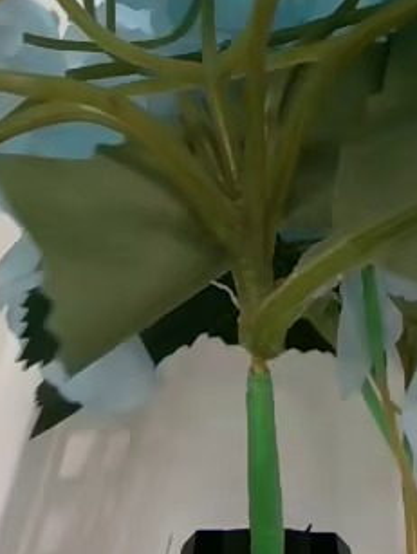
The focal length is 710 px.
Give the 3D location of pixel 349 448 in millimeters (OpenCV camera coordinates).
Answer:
(60, 72, 307)

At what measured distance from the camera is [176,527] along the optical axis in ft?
1.015

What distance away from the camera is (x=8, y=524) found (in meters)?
0.223

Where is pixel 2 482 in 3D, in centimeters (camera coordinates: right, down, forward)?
(-5.9, 5.9, 21.8)

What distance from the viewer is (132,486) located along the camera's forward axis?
31.4cm

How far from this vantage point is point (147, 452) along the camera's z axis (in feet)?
1.038

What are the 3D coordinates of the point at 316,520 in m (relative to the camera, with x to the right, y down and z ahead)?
(0.045, 0.101, 0.303)

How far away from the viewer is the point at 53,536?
0.256 m

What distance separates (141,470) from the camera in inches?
12.41

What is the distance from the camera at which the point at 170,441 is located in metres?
0.316

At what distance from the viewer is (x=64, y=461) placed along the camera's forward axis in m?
0.249

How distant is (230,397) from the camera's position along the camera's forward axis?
31.6cm
